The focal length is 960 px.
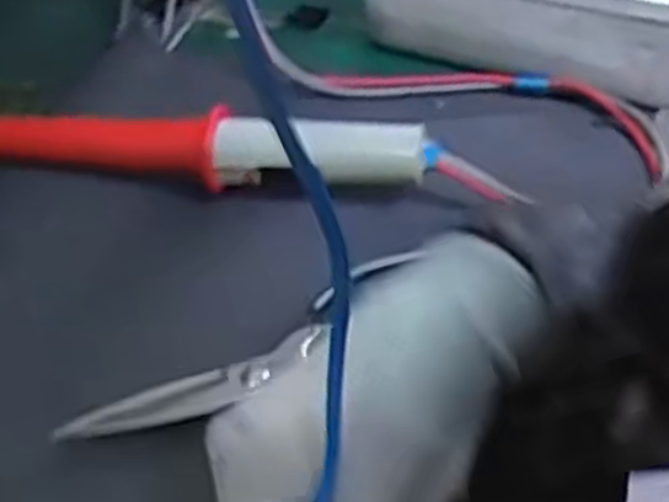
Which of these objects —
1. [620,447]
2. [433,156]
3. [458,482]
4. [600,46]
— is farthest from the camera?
[600,46]

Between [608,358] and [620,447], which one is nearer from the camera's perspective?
[608,358]

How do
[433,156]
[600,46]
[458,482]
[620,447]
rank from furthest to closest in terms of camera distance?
[600,46], [433,156], [620,447], [458,482]

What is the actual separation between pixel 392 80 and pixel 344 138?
10.7 cm

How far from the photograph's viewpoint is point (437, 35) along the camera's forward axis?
22.49 inches

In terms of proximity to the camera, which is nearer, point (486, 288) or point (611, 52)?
point (486, 288)

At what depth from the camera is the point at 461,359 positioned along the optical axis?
28.1 cm

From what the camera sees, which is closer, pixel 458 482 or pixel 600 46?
pixel 458 482

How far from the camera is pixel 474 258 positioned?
29.3cm

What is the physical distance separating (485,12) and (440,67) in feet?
0.15

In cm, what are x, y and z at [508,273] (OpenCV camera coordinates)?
(5.3, 0.7, 29.0)

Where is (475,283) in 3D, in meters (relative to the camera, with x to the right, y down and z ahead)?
(0.042, 0.010, 0.287)

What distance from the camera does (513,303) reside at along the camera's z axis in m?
0.28

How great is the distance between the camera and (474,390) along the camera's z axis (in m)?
0.28

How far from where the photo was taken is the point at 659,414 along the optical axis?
0.32 m

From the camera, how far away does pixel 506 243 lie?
301 mm

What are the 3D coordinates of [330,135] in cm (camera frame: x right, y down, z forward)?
(-0.2, -5.7, 47.4)

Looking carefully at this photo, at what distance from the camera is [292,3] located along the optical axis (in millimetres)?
643

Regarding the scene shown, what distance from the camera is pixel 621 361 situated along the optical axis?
30.1cm

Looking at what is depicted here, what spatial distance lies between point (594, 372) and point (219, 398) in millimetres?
159

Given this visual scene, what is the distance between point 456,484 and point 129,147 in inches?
11.34

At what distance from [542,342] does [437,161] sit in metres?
0.20
